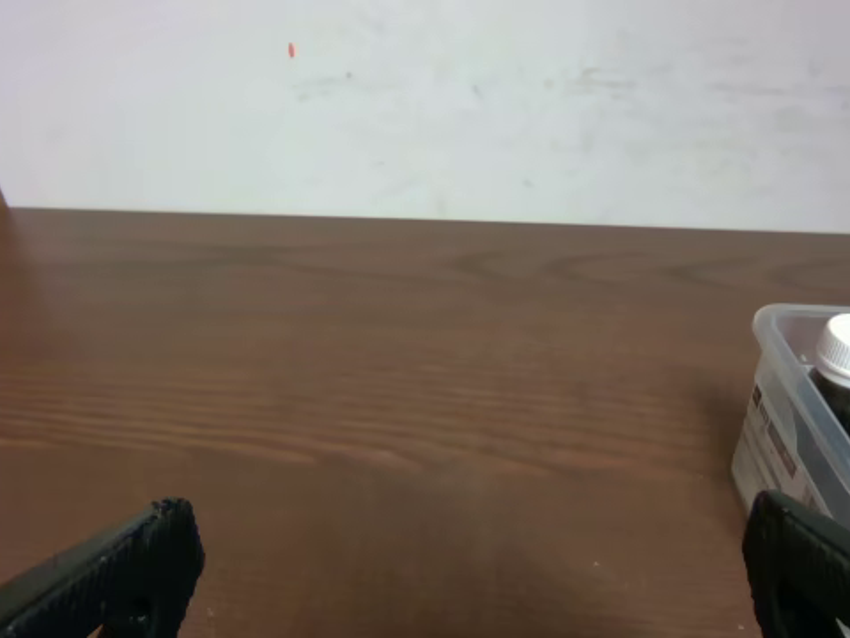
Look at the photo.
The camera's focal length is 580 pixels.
- gripper to the container seen at column 783, row 408: go left or go right?
- right
- How far ahead of the fingertips, along the approach axis, is the container seen at column 783, row 408? (in centimeters)
- roughly 14.3cm
